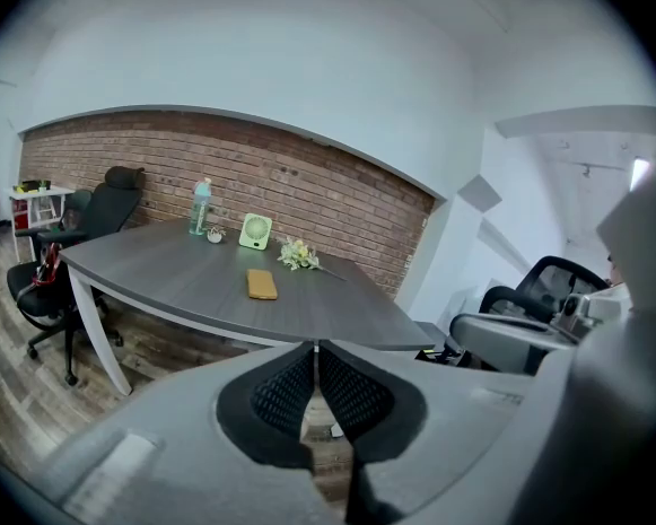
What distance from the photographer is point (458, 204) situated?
104.4cm

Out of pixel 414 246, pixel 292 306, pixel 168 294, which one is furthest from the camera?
pixel 414 246

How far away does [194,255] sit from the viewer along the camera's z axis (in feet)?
1.660

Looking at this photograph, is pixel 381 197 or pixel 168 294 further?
pixel 381 197

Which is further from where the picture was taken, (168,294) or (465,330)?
(168,294)

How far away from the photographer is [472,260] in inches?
58.31

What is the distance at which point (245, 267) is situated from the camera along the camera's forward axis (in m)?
0.573

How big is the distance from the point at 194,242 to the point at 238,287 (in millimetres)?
385

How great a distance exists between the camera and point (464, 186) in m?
0.943

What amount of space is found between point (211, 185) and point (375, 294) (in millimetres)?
1117

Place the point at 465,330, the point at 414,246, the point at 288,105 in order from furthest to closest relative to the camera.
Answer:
the point at 414,246
the point at 288,105
the point at 465,330

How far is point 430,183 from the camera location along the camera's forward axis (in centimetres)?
100.7

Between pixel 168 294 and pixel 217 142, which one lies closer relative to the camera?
pixel 168 294

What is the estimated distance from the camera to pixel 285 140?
87.3 centimetres

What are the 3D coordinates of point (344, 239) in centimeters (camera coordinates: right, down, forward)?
(11.7, -15.5, 116.0)

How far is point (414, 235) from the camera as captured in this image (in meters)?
1.266

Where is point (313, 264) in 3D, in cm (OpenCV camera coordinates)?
(-6.7, 1.0, 76.8)

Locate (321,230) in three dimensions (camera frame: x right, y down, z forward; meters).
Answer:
(-0.044, -0.209, 1.105)

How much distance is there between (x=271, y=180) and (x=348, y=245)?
2.168ft

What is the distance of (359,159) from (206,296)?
1114 mm

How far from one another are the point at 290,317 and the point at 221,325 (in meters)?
0.161

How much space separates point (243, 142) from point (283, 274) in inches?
33.93

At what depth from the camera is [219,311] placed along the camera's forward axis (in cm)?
33.0
